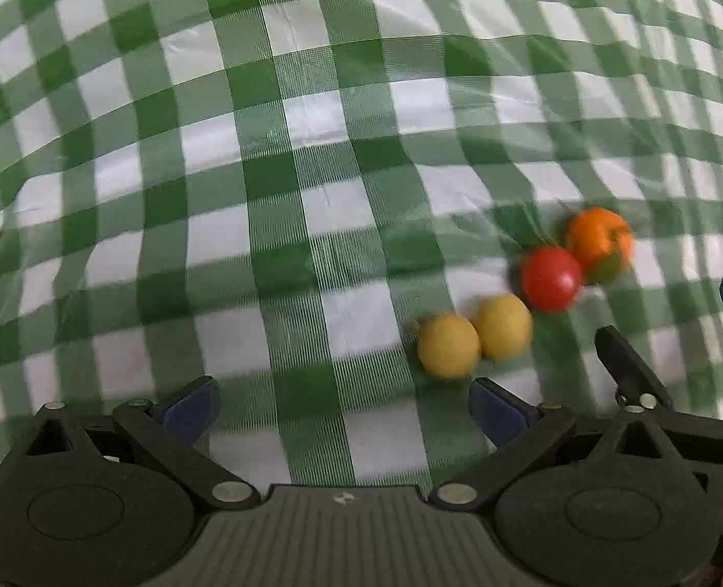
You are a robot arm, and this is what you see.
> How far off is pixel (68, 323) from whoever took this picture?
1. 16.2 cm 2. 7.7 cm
1
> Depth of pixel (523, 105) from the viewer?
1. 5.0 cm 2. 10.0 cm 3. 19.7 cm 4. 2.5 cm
3
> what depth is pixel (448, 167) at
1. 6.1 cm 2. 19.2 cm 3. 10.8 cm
2
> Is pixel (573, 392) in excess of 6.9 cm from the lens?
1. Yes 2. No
1
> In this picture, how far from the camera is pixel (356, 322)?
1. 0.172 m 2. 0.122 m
1
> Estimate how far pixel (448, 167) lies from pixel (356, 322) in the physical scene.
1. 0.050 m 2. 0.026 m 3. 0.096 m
3
